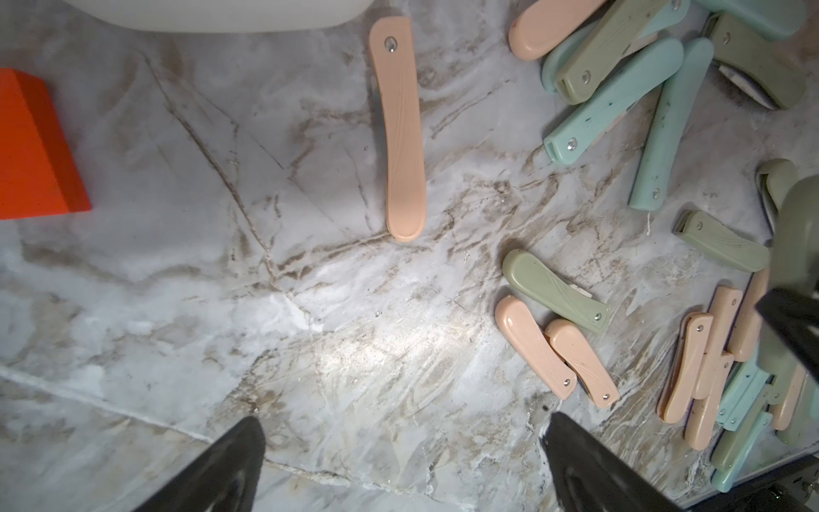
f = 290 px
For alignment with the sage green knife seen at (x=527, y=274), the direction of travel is right.
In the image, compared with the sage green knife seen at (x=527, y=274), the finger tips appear lower.
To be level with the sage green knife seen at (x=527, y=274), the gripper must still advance 9.8 centimetres.
